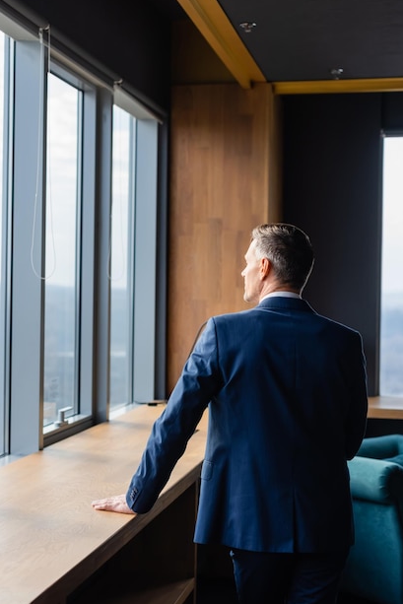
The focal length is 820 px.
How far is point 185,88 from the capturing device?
4.91 metres

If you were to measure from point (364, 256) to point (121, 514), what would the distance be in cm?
356

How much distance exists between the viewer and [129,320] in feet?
16.0

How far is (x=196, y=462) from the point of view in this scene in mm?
3241

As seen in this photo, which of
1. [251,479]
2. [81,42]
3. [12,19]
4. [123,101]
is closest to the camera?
[251,479]

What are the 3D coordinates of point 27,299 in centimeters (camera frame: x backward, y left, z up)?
(-328, 70, 1)

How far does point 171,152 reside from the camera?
4921 millimetres

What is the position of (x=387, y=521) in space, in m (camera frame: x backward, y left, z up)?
(-3.62, -0.83, -0.97)

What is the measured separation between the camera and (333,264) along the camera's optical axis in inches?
223

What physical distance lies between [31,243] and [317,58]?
6.56 feet

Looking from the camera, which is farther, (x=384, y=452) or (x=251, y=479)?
(x=384, y=452)

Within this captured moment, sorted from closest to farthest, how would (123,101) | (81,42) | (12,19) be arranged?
(12,19), (81,42), (123,101)

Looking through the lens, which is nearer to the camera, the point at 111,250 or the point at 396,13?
the point at 396,13

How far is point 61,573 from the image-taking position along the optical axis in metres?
1.97

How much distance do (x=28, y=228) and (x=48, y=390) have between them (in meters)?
0.80

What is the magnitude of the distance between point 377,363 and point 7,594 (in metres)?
4.14

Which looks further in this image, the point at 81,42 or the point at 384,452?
the point at 384,452

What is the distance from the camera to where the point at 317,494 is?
206 centimetres

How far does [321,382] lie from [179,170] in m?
3.06

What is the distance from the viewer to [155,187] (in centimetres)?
486

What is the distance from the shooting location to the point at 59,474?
2938 mm

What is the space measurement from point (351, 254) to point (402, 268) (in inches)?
14.3

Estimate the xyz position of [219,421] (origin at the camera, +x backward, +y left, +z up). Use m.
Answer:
(-2.09, -0.05, -0.31)
